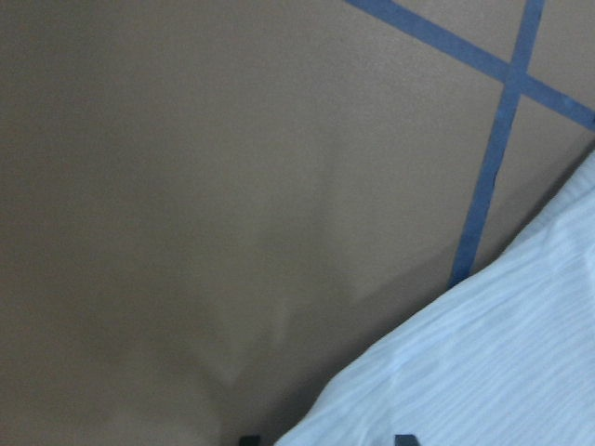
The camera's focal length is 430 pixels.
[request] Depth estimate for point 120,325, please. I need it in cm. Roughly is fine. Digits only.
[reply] 15
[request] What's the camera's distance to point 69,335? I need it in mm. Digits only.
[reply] 145
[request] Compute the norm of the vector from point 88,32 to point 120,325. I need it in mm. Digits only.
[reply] 101
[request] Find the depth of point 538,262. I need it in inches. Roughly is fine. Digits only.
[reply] 8
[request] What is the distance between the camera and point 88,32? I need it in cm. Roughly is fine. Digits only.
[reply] 15
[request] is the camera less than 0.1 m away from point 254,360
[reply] No
